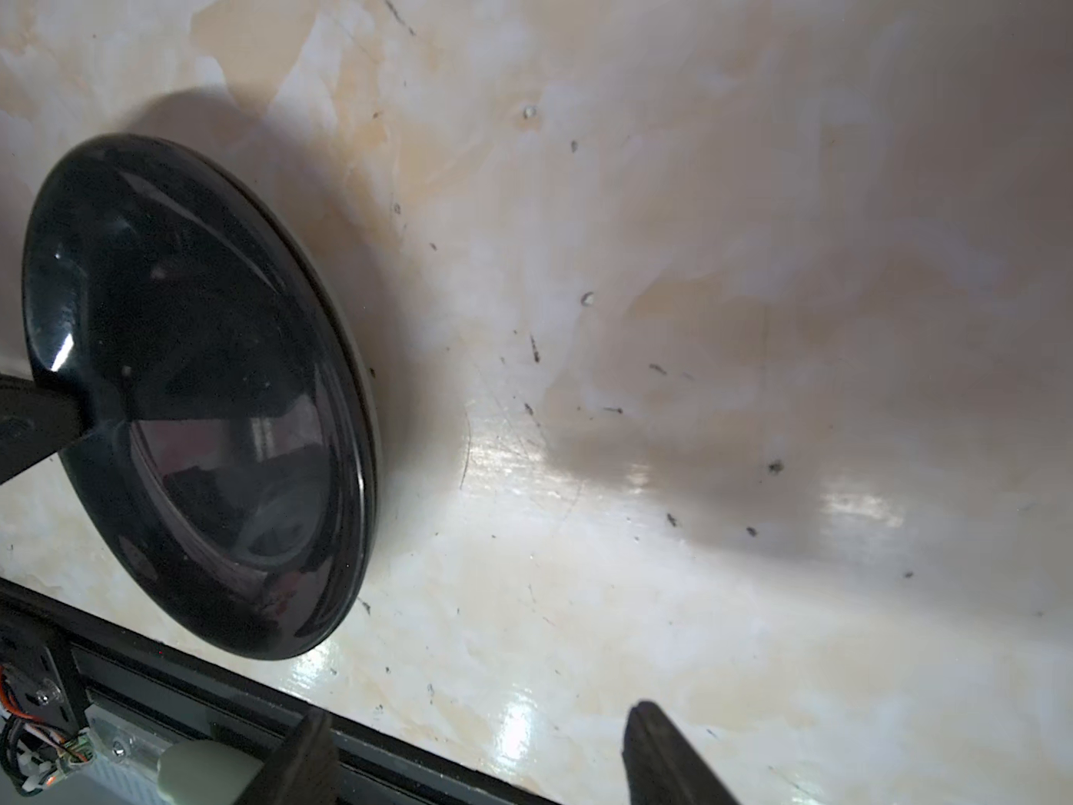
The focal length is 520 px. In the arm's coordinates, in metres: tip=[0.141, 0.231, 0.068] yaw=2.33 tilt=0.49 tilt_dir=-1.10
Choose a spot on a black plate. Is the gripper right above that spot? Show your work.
Black plate: at (180, 321)
Where the gripper would land: (572, 569)
Error right in the picture ≈ -0.123 m
Error up in the picture ≈ 0.059 m
Picture right, in the arm's axes = (cos(yaw), sin(yaw)) = (cos(2.33), sin(2.33)) = (-0.688, 0.725)
Picture up, in the arm's axes = (-sin(yaw), cos(yaw)) = (-0.725, -0.688)
Move = error right × picture right + error up × picture up = -0.123 × (-0.688, 0.725) + 0.059 × (-0.725, -0.688) = (0.042, -0.130) m
Goal = tip + move = (0.141, 0.231) + (0.042, -0.130) = (0.183, 0.101) m
Length of the move = √(0.042² + (-0.130)²) = 0.137 m
Lined up (within 0.02 m)? 0.137 ≥ 0.02, so no
